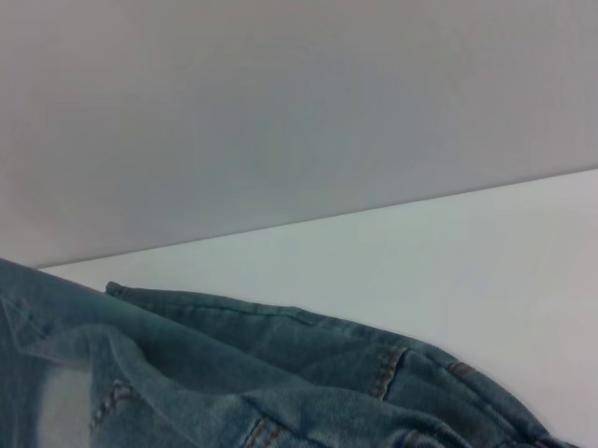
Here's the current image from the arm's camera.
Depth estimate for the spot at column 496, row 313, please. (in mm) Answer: I'd say 318 millimeters.
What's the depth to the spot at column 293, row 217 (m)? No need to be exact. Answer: Maybe 0.50 meters.
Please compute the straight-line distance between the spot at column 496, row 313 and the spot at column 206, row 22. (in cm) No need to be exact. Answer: Straight line: 26 centimeters.
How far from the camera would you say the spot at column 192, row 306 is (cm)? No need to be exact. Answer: About 48 centimeters from the camera.
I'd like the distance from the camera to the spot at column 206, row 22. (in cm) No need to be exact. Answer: 37 centimeters from the camera.
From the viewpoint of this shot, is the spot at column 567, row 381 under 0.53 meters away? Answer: yep
